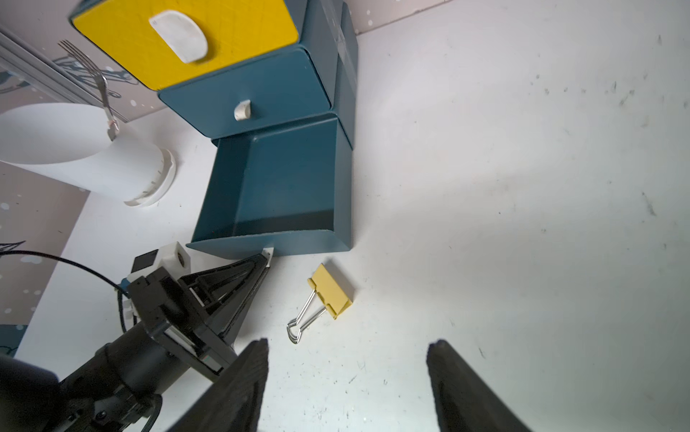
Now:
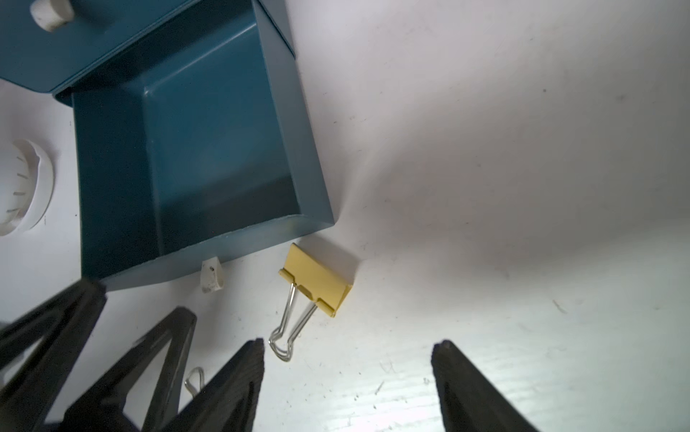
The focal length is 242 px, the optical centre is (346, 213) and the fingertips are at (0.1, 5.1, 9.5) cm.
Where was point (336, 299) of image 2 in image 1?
[339, 307]
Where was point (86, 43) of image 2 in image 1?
[245, 122]
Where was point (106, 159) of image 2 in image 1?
[223, 178]
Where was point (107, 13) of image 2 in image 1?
[263, 114]
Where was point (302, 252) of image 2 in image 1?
[325, 270]
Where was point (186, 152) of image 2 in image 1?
[268, 182]
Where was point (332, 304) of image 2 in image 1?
[336, 310]
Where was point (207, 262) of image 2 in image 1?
[266, 249]
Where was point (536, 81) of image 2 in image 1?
[495, 205]
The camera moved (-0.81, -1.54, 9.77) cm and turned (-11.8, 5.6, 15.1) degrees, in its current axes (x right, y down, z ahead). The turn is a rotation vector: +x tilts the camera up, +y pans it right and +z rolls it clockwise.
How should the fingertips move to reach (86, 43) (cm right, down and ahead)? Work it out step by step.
Match in image 1: (245, 122)
Lens distortion: small
Corrected for the turn = (245, 122) rotated by (11.8, -5.6, -15.1) degrees = (173, 92)
Parallax in x = 173 - 86 = 87 px
Pixels from centre = 173 - 346 = -173 px
Depth = (focal length × move right - pixels from centre × move ahead) / parallax = (242 × (-0.81) - (-173) × 9.77) / 87 = (-196.02 - (-1690.21)) / 87 = 1494.19 / 87 = 17.2 cm
Right of the camera ≈ -18.6 cm
Down from the camera ≈ -11.3 cm
From the fingertips = (right, down, depth) - fingertips = (-18.6, -11.3, 17.2) - (0.1, 5.1, 9.5) = (-18.7, -16.4, 7.7) cm
Would closing now pinch that exact spot? no
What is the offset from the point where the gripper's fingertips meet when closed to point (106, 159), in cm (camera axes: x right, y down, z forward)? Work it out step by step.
Match in image 1: (223, 178)
Lens distortion: small
Corrected for the turn = (223, 178) rotated by (11.8, -5.6, -15.1) degrees = (174, 163)
Parallax in x = 174 - 106 = 68 px
Pixels from centre = 174 - 346 = -172 px
Depth = (focal length × move right - pixels from centre × move ahead) / parallax = (242 × (-0.81) - (-172) × 9.77) / 68 = (-196.02 - (-1680.44)) / 68 = 1484.42 / 68 = 21.8 cm
Right of the camera ≈ -21.7 cm
Down from the camera ≈ -4.5 cm
From the fingertips = (right, down, depth) - fingertips = (-21.7, -4.5, 21.8) - (0.1, 5.1, 9.5) = (-21.8, -9.6, 12.3) cm
Would closing now pinch that exact spot? no
